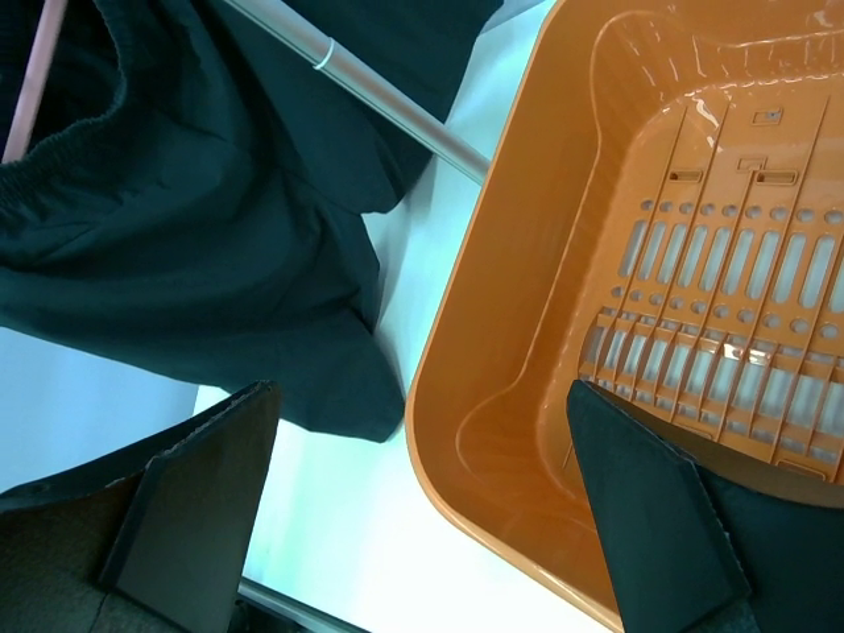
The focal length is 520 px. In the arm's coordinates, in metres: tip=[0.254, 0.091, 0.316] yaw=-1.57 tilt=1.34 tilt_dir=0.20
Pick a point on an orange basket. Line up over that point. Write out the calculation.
Orange basket: at (652, 253)
Where the gripper would land: (695, 472)
Gap right in the image ≈ 0.001 m
Gap up in the image ≈ 0.171 m
Image right, in the arm's axes = (cos(yaw), sin(yaw)) = (cos(-1.57), sin(-1.57)) = (0.001, -1.000)
Image up, in the arm's axes = (-sin(yaw), cos(yaw)) = (1.000, 0.001)
Move = gap right × image right + gap up × image up = 0.001 × (0.001, -1.000) + 0.171 × (1.000, 0.001) = (0.171, -0.001) m
Target = tip + move = (0.254, 0.091) + (0.171, -0.001) = (0.425, 0.090) m
Distance to move = √(0.171² + (-0.001)²) = 0.171 m
Lined up before the move (within 0.02 m)? 0.171 ≥ 0.02, so no
